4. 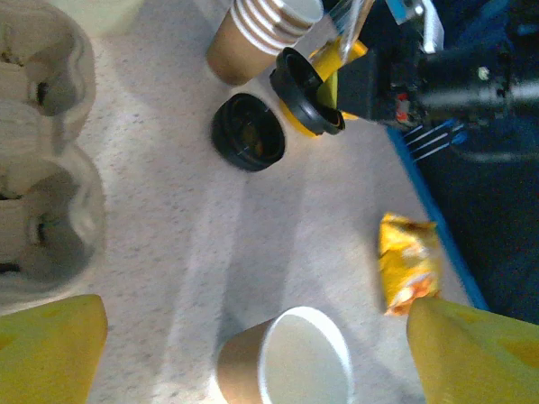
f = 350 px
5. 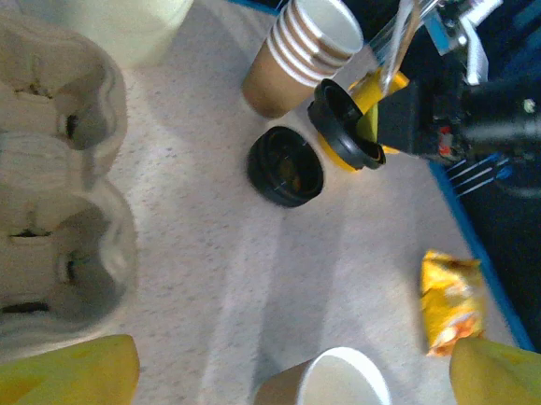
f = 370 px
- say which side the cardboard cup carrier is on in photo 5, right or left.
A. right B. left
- B
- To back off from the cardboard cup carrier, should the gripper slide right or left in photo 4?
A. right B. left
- A
